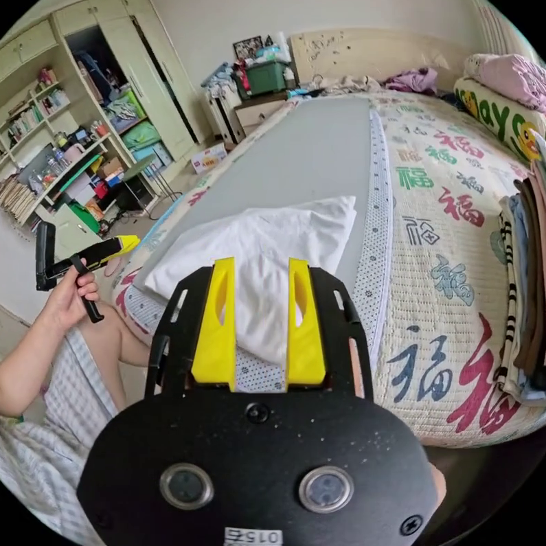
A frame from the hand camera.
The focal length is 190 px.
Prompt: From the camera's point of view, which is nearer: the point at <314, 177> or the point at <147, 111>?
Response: The point at <314, 177>.

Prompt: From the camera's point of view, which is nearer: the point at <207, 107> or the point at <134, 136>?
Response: The point at <134, 136>.

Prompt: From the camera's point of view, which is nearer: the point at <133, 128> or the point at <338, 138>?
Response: The point at <338, 138>.

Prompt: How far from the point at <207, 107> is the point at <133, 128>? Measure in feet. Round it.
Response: About 4 feet.

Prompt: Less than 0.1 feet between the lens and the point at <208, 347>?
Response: No.

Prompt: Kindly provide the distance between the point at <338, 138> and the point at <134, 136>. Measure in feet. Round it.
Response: About 8 feet.

